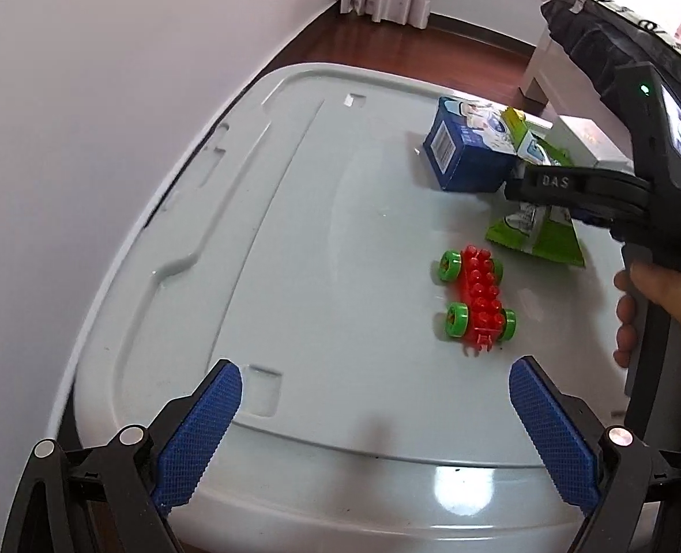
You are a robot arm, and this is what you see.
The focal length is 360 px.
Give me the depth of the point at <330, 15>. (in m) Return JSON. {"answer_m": 1.390}
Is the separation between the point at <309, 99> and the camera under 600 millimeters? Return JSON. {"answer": true}
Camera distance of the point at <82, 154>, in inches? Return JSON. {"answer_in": 14.1}
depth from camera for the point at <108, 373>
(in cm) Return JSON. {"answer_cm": 15.6}
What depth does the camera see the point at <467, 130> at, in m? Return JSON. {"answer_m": 0.240}
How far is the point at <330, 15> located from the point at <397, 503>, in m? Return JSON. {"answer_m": 1.857}
